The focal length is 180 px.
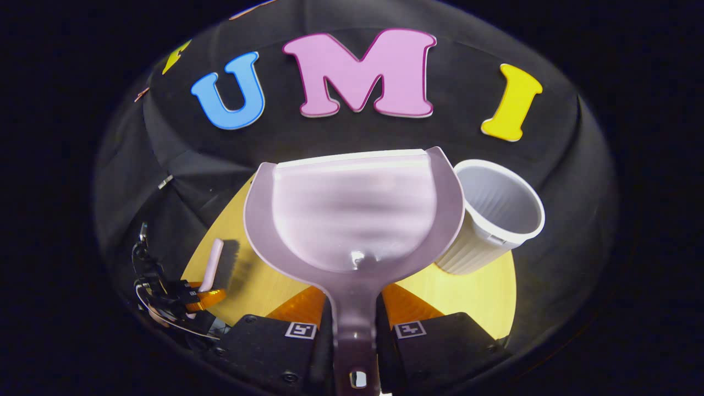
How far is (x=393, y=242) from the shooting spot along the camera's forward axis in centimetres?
15.8

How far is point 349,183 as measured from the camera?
0.178 meters

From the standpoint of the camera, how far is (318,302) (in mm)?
98

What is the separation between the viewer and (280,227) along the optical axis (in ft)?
0.562

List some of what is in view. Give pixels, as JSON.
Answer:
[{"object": "desktop", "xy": [467, 291]}]

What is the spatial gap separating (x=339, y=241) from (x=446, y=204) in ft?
0.358

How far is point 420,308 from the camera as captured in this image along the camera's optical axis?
0.083 meters

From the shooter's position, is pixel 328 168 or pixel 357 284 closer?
pixel 357 284

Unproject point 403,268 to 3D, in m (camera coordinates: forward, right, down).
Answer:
(0.130, 0.041, 0.061)

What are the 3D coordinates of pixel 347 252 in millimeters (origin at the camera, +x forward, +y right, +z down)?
(159, -5, 54)

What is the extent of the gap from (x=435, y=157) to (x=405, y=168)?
36 millimetres

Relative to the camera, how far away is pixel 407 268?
12.7 centimetres

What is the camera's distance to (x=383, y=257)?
153 millimetres

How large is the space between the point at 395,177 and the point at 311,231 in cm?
10.4

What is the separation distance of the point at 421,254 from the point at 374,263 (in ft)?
0.143

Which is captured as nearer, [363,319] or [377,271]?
[363,319]

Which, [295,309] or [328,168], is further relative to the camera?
[328,168]

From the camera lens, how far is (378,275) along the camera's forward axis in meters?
0.132
